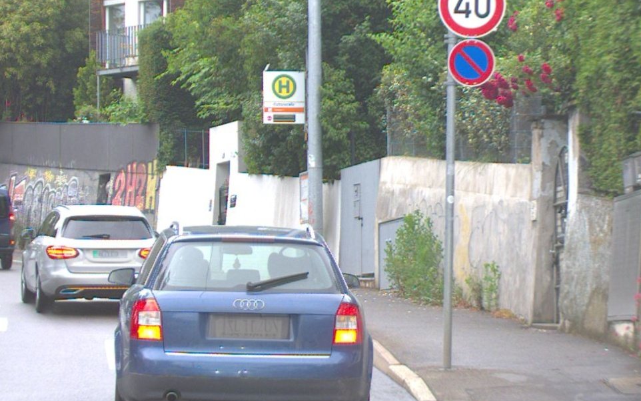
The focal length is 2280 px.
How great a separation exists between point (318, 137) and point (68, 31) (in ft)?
87.1

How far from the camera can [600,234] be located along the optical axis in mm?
24828

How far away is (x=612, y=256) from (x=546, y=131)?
4.67 meters

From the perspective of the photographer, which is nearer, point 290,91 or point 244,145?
point 290,91

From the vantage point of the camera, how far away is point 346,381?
46.9ft

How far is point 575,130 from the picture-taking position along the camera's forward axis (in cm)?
2678

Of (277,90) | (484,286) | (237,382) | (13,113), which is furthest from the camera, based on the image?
(13,113)

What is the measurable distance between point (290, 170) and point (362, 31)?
17.5ft

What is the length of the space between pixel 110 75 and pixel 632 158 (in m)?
43.3

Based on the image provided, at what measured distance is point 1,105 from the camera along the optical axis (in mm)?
67313

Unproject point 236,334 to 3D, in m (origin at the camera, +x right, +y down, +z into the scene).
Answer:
(-0.52, 0.83, 14.27)

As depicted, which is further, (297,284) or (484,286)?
(484,286)

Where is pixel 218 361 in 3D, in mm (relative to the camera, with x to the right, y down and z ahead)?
(-631, 993, 14128)

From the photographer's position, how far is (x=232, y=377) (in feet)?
46.3

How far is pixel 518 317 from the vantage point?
91.1 feet

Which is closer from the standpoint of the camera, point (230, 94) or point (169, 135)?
point (230, 94)

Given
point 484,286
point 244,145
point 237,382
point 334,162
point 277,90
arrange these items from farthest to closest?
point 244,145 → point 277,90 → point 334,162 → point 484,286 → point 237,382

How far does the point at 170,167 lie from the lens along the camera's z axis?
5411cm

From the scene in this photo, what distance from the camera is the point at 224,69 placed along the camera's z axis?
49.0 meters

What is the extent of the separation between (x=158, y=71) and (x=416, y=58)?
33.0m

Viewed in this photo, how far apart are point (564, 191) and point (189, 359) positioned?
13040 mm

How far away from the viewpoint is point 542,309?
27067 mm

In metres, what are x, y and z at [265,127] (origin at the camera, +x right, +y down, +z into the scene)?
(-1.11, -1.47, 46.33)
